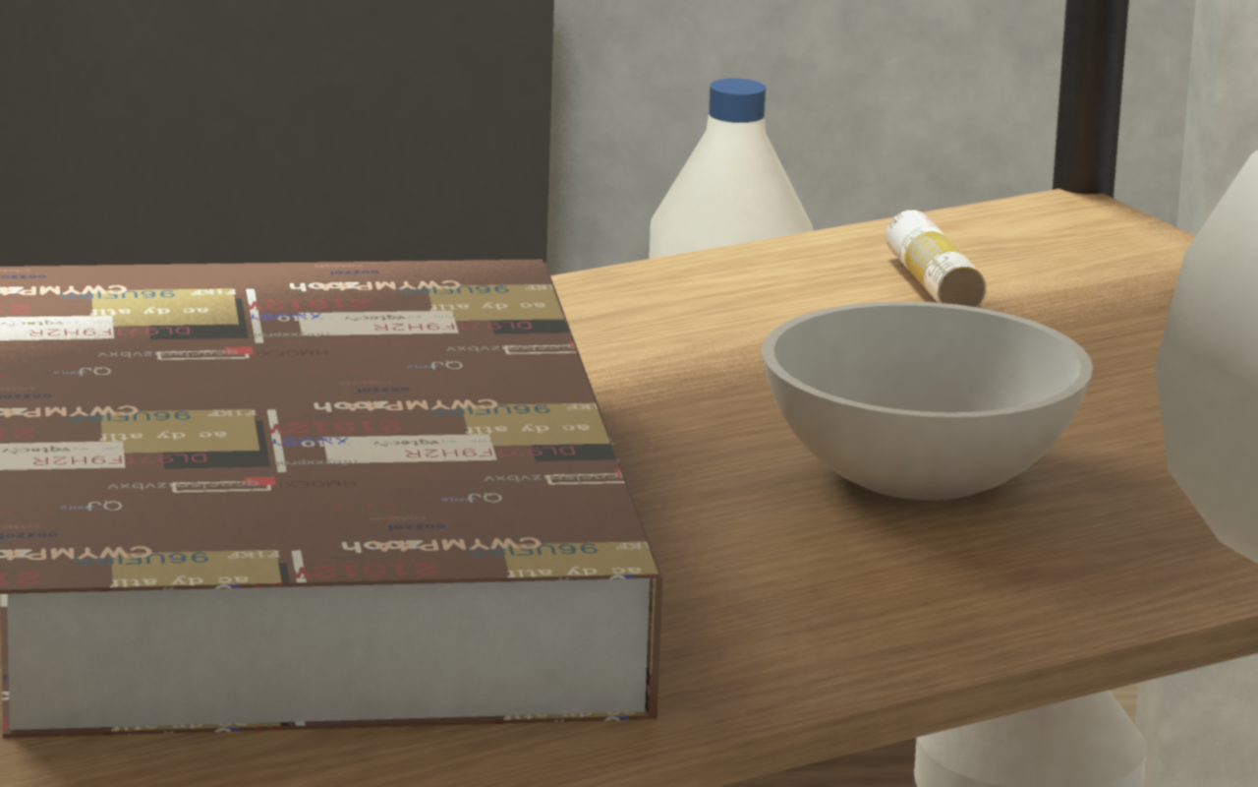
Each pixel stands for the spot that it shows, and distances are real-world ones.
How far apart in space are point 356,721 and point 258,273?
0.20m

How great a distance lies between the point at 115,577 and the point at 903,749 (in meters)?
1.47

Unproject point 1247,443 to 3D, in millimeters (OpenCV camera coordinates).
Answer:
(122, 10, 853)

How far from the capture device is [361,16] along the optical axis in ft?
11.76

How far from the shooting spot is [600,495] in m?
0.97

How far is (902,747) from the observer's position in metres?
2.35

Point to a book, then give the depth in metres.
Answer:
(311, 503), 0.963 metres

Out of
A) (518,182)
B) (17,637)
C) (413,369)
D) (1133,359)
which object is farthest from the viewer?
(518,182)

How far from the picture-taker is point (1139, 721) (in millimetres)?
3162

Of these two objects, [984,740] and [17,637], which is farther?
[984,740]

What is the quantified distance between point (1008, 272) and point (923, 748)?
0.14 meters

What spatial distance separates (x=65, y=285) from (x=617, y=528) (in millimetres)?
204

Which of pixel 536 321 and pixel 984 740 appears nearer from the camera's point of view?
pixel 536 321

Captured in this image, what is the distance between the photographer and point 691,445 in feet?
3.60

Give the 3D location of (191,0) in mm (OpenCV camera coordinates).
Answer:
(-361, -324, 3558)

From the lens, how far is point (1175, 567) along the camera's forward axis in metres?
1.03

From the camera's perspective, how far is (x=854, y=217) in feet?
12.83

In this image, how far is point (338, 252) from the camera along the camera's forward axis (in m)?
3.65
